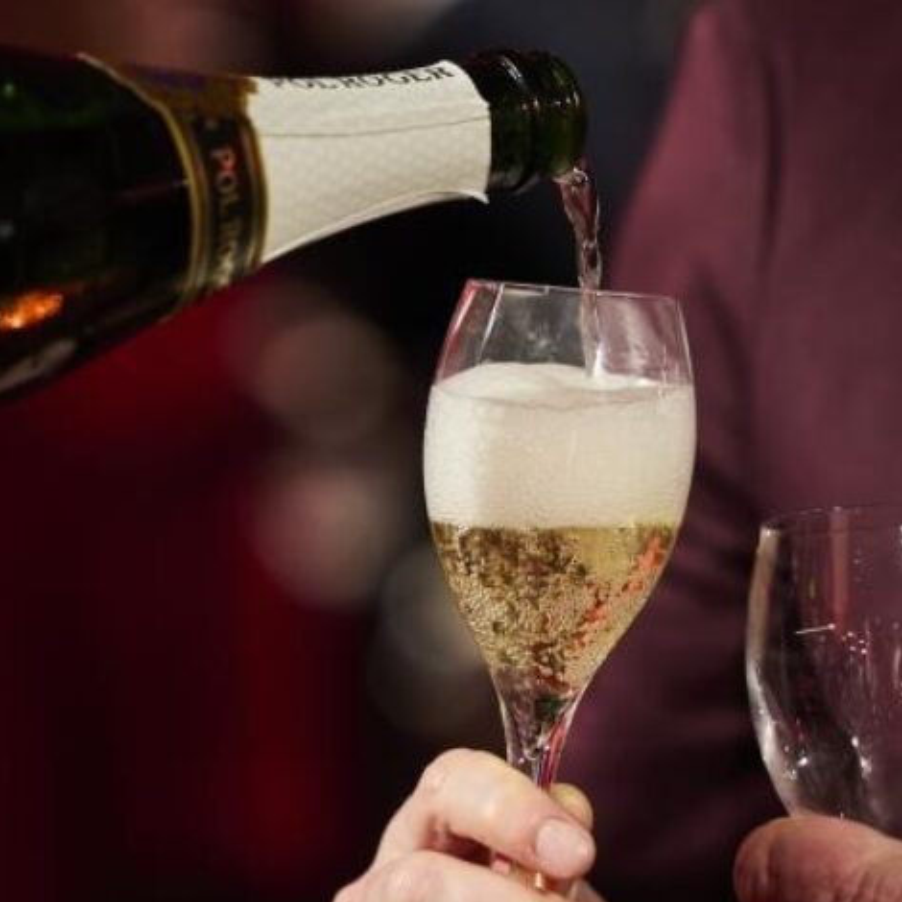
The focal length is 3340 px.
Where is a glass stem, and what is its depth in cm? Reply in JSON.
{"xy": [540, 768], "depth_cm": 86.4}
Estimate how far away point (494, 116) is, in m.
0.83
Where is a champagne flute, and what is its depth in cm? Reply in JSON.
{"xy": [547, 572], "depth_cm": 81.5}
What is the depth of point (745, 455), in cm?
110.1
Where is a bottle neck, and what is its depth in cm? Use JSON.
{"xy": [367, 142], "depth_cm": 81.5}
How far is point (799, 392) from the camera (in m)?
1.09
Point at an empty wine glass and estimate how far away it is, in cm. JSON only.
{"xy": [887, 668], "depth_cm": 79.0}
